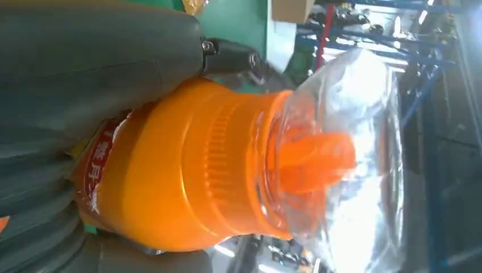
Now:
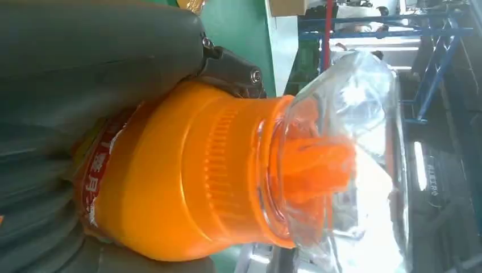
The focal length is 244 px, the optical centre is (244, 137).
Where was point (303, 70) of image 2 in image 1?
[295, 74]
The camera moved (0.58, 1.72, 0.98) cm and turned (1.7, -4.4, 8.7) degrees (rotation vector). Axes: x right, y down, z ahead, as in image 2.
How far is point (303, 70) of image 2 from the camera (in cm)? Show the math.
In image 1: (295, 74)
Lens distortion: small
Without the rotation = (295, 74) rotated by (-1.7, 4.4, -8.7) degrees = (305, 72)
Disparity in x = 305 - 303 = 2 px, too small to triangulate
Depth by eye: about 216.8 cm
